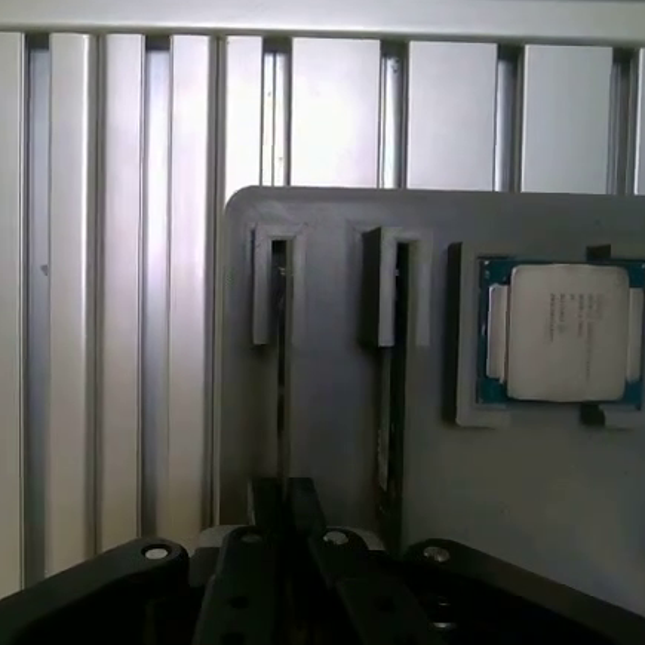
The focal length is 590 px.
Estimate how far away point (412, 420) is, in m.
0.191
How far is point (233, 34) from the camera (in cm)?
19.6
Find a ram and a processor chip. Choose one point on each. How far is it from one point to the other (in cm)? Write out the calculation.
Ram: at (282, 341), depth ≈ 18.4 cm
Processor chip: at (564, 334), depth ≈ 17.8 cm
Offset in the image plane ≈ 8.6 cm
Depth offset = 18.4 - 17.8 = 0.6 cm
Straight-line distance = sqrt(offset in the image plane^2 + depth offset^2) = sqrt(8.6^2 + 0.6^2) = 8.6 cm
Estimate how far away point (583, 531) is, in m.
0.193
